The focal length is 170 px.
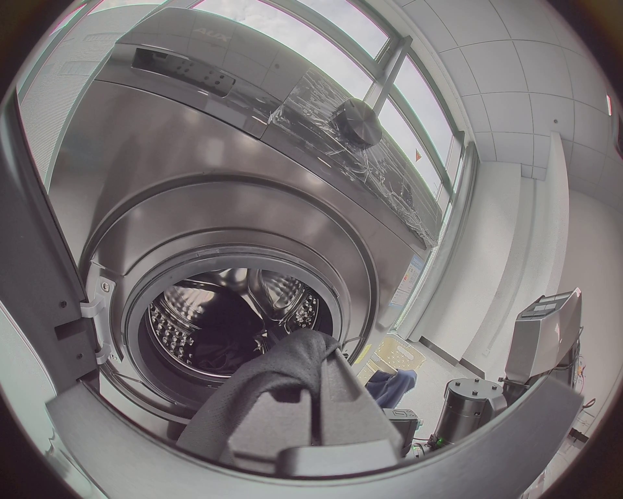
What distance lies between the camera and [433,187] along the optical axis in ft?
5.34

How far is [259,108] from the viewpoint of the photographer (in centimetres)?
11.8

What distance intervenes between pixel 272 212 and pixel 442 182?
2355 millimetres

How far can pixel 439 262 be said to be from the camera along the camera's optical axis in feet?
5.46

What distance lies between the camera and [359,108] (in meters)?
0.15

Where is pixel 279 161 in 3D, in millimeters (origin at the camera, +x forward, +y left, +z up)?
(145, 30, 81)

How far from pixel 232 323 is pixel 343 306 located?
0.40 m

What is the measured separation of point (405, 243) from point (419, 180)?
11.0cm

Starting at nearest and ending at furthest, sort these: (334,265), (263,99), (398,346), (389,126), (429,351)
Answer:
(263,99) → (334,265) → (398,346) → (389,126) → (429,351)

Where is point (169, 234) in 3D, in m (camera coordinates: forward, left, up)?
(0.128, 0.131, 0.013)

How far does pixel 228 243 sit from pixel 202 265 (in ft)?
0.11

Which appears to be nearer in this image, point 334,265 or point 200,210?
point 200,210

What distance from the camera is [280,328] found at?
52.6cm

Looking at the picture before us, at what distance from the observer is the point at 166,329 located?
1.088ft

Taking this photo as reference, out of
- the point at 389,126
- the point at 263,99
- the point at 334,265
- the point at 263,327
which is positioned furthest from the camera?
the point at 389,126

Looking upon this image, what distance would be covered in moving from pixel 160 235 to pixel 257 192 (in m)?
0.10

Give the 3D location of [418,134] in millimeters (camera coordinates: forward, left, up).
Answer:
(1226, -1010, 1069)

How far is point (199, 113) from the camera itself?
0.10 metres

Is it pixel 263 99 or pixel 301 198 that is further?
pixel 301 198

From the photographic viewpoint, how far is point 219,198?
0.457 ft

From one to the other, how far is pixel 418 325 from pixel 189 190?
2357 millimetres

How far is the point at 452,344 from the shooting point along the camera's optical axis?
4.853 ft
